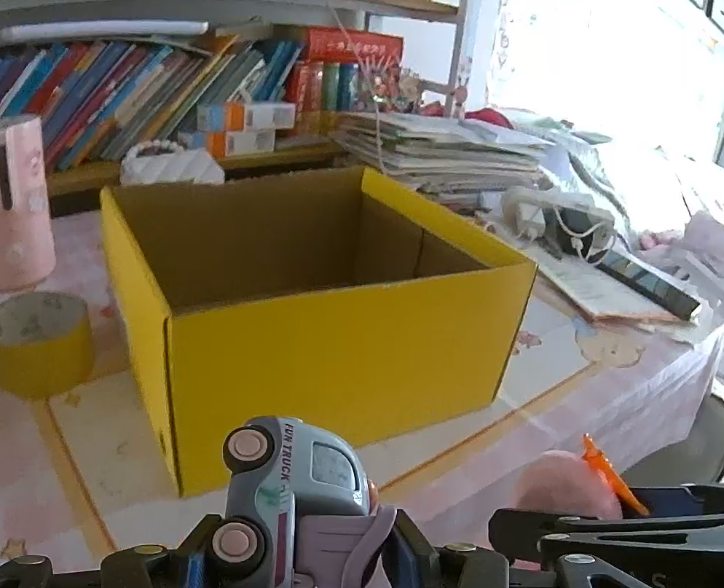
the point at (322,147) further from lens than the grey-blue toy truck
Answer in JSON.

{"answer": true}

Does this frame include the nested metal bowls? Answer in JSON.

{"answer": false}

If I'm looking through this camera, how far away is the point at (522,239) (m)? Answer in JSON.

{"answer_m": 0.72}

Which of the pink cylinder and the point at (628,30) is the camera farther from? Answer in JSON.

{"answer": "point at (628,30)"}

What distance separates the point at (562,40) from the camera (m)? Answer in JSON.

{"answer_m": 1.57}

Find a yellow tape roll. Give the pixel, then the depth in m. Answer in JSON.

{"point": [41, 343], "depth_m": 0.32}

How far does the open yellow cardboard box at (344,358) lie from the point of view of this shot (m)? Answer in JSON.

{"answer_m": 0.29}

